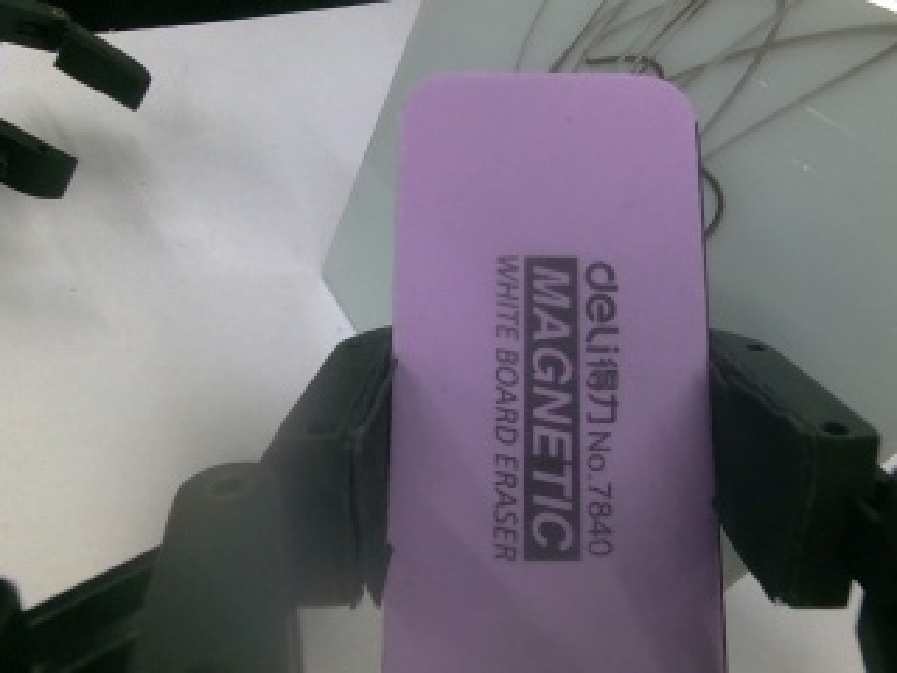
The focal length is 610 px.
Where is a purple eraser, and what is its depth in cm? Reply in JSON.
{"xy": [553, 579], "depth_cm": 7.7}
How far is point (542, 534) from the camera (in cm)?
7.8
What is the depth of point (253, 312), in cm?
27.9
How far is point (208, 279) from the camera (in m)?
0.289
